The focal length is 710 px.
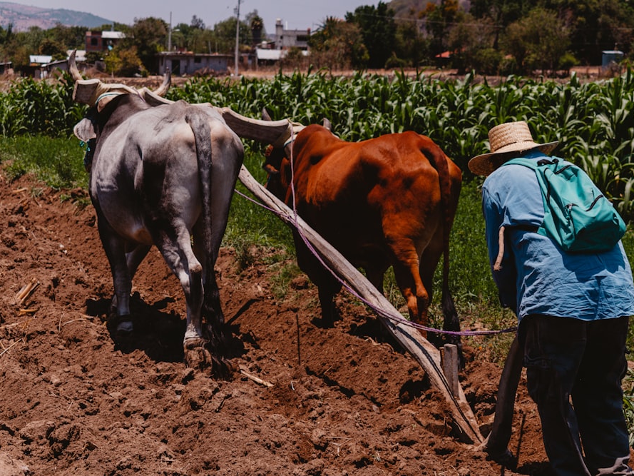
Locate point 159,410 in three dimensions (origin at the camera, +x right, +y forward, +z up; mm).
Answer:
(-1121, 5082, -1228)

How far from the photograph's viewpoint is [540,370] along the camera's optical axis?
3900 millimetres

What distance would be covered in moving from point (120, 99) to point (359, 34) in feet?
214

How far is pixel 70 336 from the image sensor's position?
645 centimetres

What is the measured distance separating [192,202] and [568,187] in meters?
2.99

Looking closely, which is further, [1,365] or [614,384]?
[1,365]

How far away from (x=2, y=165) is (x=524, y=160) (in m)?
12.7

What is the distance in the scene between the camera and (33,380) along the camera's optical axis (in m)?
5.35

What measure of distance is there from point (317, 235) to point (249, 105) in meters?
11.4

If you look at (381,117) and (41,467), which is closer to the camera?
(41,467)

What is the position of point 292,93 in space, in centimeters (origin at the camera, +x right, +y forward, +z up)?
(-56, 1659, 336)

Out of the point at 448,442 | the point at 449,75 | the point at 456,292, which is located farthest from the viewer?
the point at 449,75

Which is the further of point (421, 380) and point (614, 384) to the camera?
point (421, 380)

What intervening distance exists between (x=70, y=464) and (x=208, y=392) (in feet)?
3.67

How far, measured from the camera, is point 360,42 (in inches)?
2729

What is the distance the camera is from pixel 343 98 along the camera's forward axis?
15.1 meters

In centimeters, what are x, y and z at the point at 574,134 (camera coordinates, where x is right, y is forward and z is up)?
(447, 1226, 180)

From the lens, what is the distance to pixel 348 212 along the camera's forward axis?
6.42 metres

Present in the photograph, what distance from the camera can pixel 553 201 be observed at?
12.8ft

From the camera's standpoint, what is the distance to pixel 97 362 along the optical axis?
19.5 feet

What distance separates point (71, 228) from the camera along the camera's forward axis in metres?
10.6

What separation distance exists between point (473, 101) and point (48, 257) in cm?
825

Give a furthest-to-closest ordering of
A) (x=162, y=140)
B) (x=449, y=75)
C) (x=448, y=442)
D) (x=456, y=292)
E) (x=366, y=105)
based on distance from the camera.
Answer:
(x=449, y=75) > (x=366, y=105) > (x=456, y=292) > (x=162, y=140) > (x=448, y=442)
